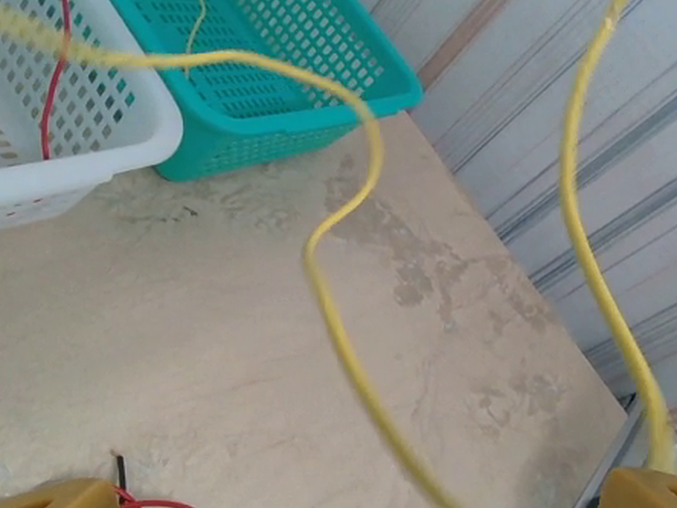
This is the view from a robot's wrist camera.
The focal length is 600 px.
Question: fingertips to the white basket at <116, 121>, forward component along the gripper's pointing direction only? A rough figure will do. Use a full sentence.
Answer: In the pointing direction, the distance still to close between the jaws and the white basket at <116, 121> is 29 centimetres.

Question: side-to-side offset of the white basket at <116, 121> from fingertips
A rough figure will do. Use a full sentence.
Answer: With respect to the gripper tips, the lateral displacement of the white basket at <116, 121> is 14 centimetres to the left.

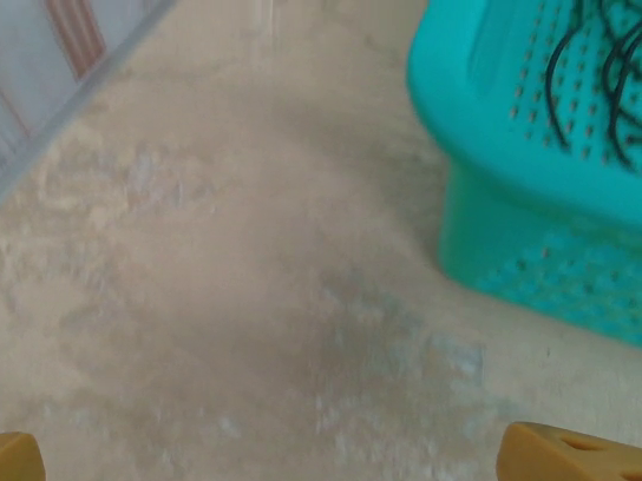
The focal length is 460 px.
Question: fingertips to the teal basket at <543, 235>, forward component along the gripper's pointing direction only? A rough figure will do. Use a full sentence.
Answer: In the pointing direction, the distance still to close between the jaws and the teal basket at <543, 235> is 5 centimetres.

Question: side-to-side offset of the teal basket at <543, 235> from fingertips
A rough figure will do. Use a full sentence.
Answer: With respect to the gripper tips, the lateral displacement of the teal basket at <543, 235> is 8 centimetres to the right.

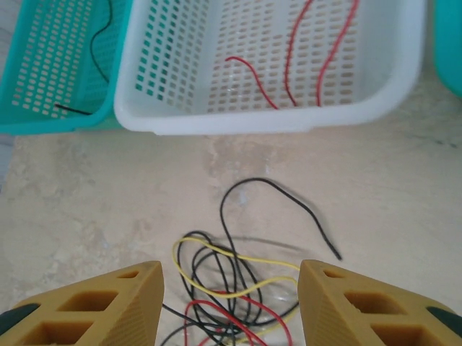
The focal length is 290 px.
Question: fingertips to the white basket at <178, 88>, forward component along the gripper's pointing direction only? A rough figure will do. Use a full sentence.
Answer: In the pointing direction, the distance still to close between the jaws and the white basket at <178, 88> is 28 centimetres.

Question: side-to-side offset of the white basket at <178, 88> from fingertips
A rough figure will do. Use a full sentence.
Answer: With respect to the gripper tips, the lateral displacement of the white basket at <178, 88> is 7 centimetres to the left.

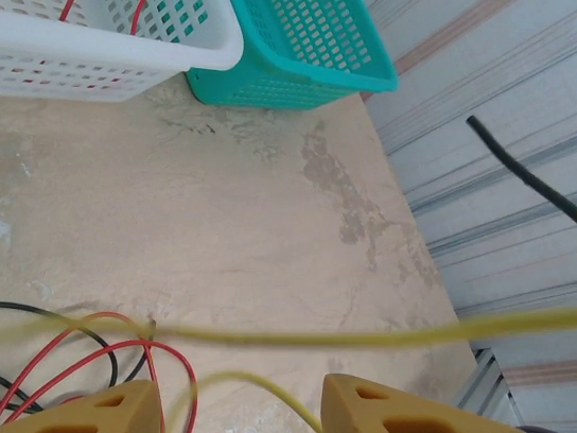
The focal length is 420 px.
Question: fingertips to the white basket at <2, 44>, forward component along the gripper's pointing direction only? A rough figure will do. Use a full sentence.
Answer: In the pointing direction, the distance still to close between the jaws and the white basket at <2, 44> is 12 centimetres.

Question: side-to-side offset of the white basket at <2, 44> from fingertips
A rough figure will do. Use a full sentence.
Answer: With respect to the gripper tips, the lateral displacement of the white basket at <2, 44> is 10 centimetres to the left.

